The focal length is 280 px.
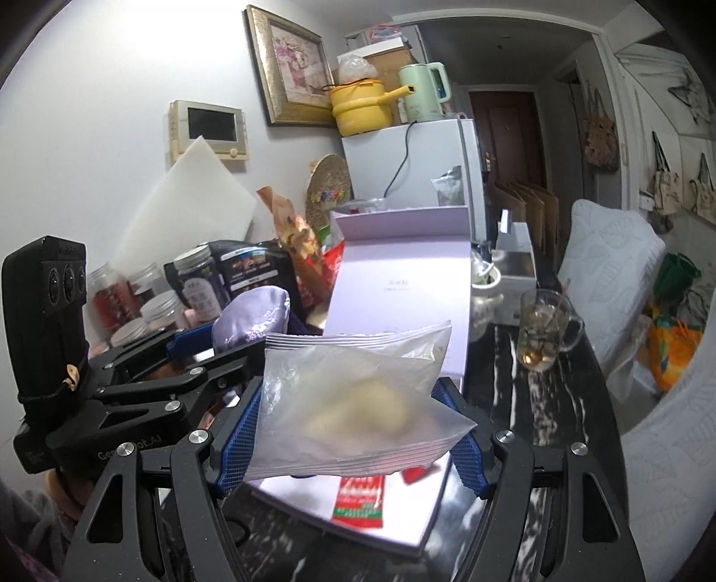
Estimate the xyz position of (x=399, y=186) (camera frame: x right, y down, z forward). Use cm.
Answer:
(17.5, -44.3, 95.3)

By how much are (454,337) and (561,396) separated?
20.0 centimetres

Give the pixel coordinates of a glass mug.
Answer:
(544, 331)

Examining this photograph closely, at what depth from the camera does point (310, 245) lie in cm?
45.3

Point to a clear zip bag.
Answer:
[358,399]

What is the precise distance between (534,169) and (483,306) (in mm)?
3649

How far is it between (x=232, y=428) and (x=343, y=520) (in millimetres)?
252

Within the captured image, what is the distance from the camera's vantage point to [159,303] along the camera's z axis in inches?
11.52

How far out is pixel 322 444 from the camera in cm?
8.9

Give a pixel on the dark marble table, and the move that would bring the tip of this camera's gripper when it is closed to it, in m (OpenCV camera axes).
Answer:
(555, 403), offset (0.291, 0.104, 0.169)

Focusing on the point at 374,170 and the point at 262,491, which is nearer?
the point at 262,491

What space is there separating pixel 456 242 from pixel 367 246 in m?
0.153

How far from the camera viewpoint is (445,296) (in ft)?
1.237

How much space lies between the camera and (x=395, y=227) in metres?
0.437

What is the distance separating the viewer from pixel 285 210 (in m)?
0.398

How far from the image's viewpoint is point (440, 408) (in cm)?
8.4

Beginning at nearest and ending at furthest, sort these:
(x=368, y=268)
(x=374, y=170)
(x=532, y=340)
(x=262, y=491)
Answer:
(x=262, y=491)
(x=532, y=340)
(x=368, y=268)
(x=374, y=170)

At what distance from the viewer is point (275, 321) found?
155mm

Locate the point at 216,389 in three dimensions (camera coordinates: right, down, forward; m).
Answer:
(-0.063, 0.039, 0.113)

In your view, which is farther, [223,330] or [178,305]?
[178,305]
